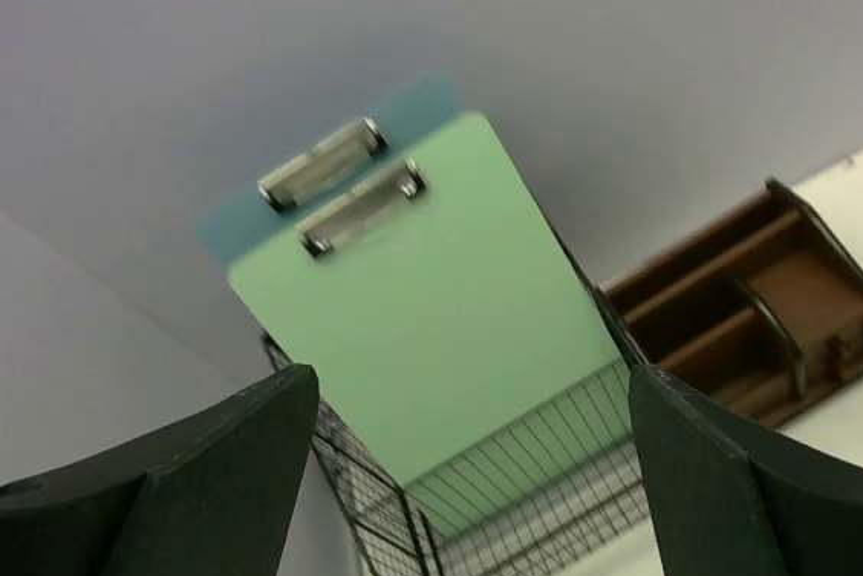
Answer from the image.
<question>In this image, is the green clipboard located at (429, 319) less than 40 cm from the tips of the fingers? Reply YES or NO.</question>
<answer>YES</answer>
